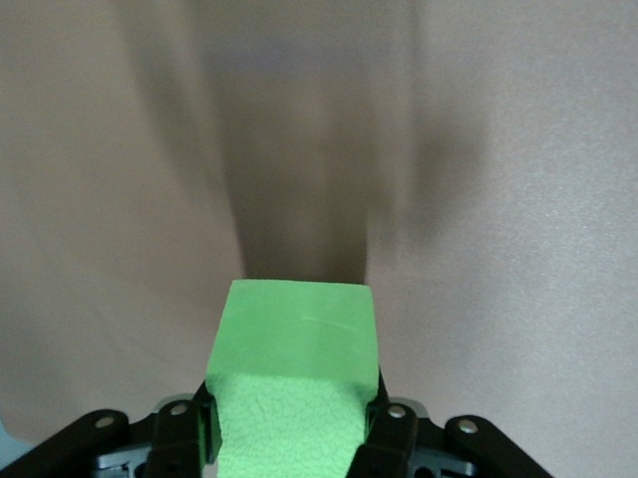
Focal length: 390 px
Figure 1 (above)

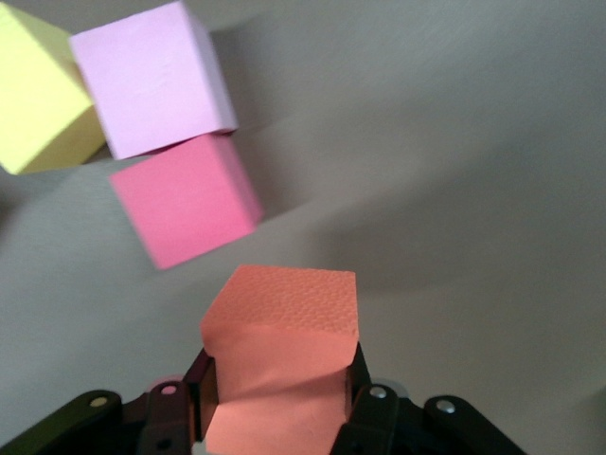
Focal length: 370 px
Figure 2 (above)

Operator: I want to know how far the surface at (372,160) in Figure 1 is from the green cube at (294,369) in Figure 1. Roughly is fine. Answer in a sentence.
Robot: distance from the surface at (372,160) in Figure 1 to the green cube at (294,369) in Figure 1 is roughly 9 cm
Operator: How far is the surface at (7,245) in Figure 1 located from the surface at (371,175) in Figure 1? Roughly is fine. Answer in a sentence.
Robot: A straight line from the surface at (7,245) in Figure 1 to the surface at (371,175) in Figure 1 would be 26 cm long.
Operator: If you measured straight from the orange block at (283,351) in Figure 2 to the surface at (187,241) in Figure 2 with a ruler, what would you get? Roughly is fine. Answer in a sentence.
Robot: The Euclidean distance from the orange block at (283,351) in Figure 2 to the surface at (187,241) in Figure 2 measures 10 cm.
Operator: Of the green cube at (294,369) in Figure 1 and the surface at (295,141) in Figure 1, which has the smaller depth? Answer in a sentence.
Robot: Comparing the green cube at (294,369) in Figure 1 with the surface at (295,141) in Figure 1, the nearer to the camera is the green cube at (294,369) in Figure 1.
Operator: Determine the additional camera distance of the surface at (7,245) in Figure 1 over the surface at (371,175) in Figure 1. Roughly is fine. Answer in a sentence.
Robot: From the viewpoint, the surface at (7,245) in Figure 1 is farther than the surface at (371,175) in Figure 1 by approximately 11 cm.
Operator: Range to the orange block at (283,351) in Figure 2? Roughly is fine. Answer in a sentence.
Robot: From the lens, the orange block at (283,351) in Figure 2 is about 13 cm away.
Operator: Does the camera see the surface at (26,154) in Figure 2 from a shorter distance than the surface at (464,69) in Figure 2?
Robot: yes
